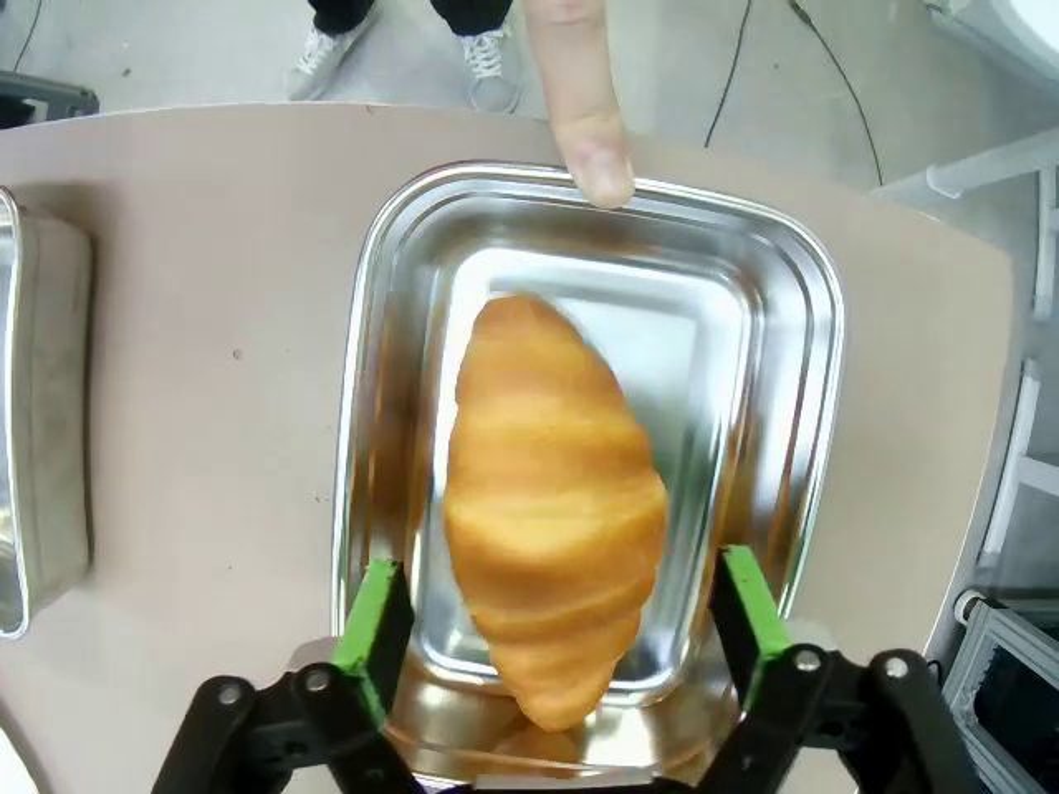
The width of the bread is 0.06m.
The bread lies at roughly 0.15m from the camera.
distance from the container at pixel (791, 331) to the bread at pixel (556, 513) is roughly 0.09m
